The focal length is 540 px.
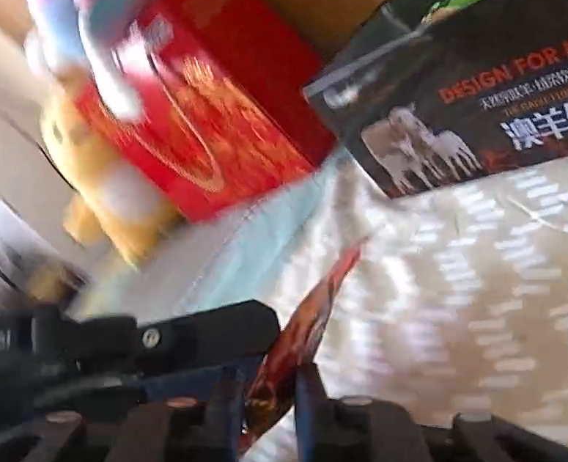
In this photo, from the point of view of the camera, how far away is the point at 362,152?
0.953 ft

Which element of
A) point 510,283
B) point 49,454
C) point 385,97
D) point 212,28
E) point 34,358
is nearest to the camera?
point 49,454

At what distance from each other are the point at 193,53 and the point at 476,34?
0.251 metres

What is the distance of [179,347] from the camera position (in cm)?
14.6

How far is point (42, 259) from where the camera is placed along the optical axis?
80.0 cm

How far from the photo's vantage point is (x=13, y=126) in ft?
2.555

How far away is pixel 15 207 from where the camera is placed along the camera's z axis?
77.1 cm

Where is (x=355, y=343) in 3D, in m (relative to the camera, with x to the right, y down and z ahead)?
(0.030, 0.048, 0.228)

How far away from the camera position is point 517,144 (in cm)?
22.2

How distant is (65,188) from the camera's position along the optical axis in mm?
823

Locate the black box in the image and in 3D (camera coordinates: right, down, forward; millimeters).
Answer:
(522, 102), at (98, -53, 204)

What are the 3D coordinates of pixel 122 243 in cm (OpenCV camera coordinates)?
(-18.5, 1.4, 60.5)

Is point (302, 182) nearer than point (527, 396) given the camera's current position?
No

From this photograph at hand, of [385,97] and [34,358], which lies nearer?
[34,358]

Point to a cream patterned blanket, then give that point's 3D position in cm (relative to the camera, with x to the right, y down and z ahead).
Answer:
(537, 307), at (8.4, 2.5, 16.5)

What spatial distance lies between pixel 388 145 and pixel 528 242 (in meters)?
0.101

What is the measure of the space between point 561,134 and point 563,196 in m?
0.029

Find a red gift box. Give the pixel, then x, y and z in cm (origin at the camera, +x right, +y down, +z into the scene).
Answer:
(207, 94), at (-5.9, -10.7, 41.7)

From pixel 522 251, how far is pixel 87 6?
33.5 cm

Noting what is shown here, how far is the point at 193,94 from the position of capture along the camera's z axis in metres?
0.421
